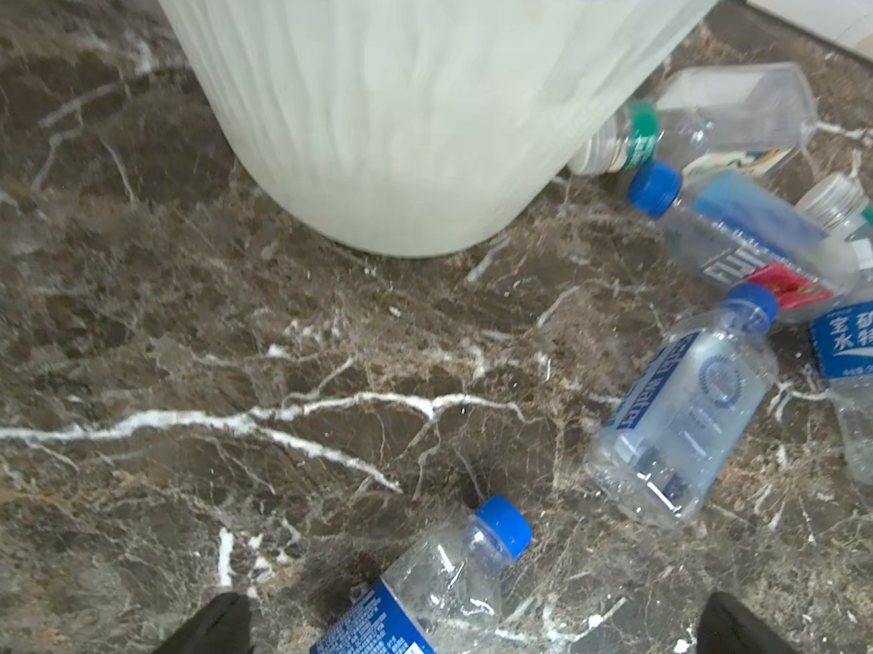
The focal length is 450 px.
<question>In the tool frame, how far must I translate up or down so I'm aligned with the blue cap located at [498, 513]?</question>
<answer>8.1 cm down</answer>
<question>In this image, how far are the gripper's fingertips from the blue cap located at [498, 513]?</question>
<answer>approx 14.1 cm</answer>
